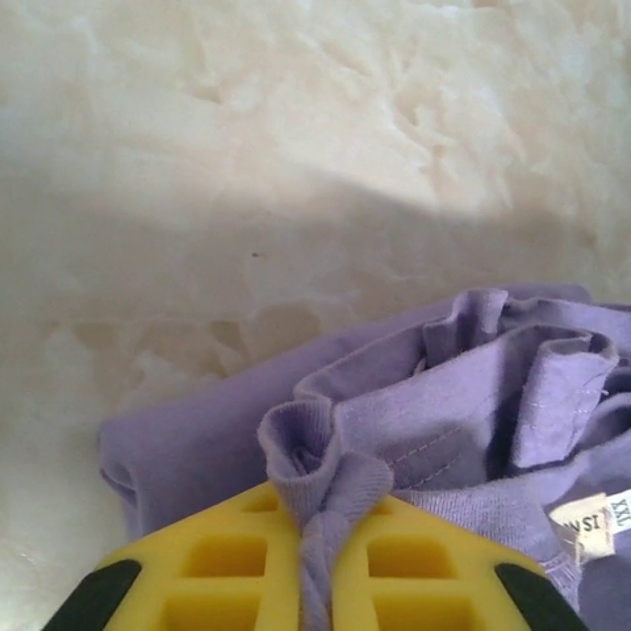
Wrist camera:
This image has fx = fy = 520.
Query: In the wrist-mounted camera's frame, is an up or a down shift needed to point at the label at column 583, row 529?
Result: down
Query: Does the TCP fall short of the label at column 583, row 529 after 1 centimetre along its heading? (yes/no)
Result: yes
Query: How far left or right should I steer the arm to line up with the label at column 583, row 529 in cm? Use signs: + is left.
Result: -7.0
